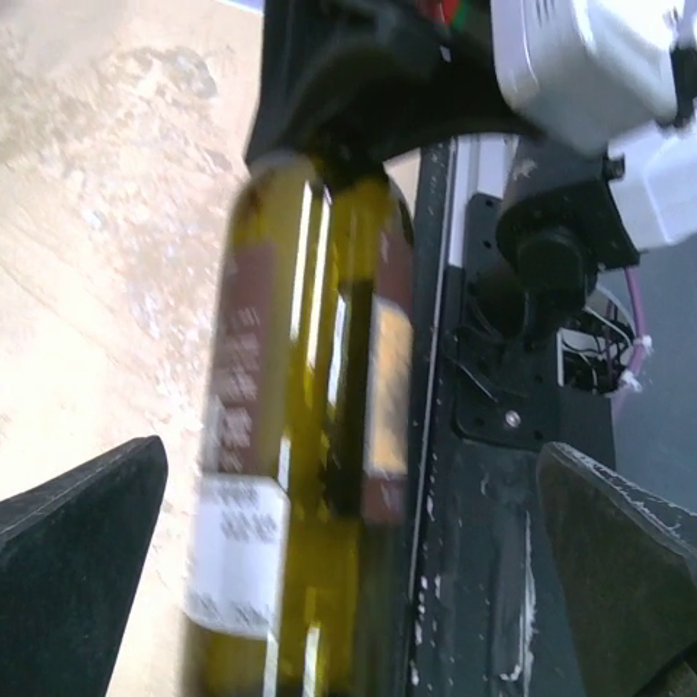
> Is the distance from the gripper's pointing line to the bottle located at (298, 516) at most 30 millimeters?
no
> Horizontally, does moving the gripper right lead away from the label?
yes
